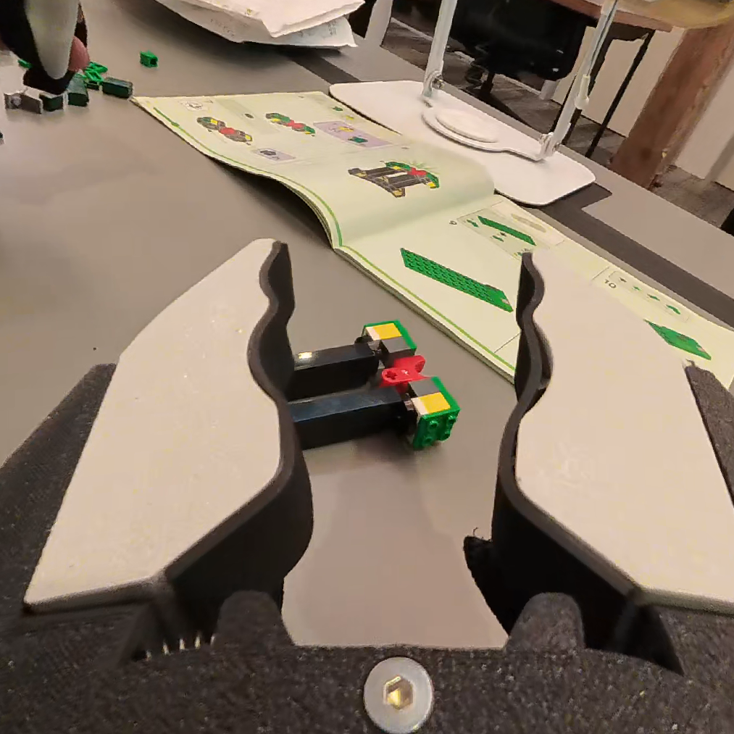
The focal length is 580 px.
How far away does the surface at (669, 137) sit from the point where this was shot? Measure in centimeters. It's about 215.2 centimeters away.
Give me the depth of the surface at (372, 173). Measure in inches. The depth is 13.8 inches.
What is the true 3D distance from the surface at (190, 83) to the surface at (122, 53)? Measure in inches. They're about 2.4 inches apart.
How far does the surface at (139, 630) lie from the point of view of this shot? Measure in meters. Looks like 0.064 meters.
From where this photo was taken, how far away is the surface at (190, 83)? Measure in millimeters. The depth is 426 millimeters.
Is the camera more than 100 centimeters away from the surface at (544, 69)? yes
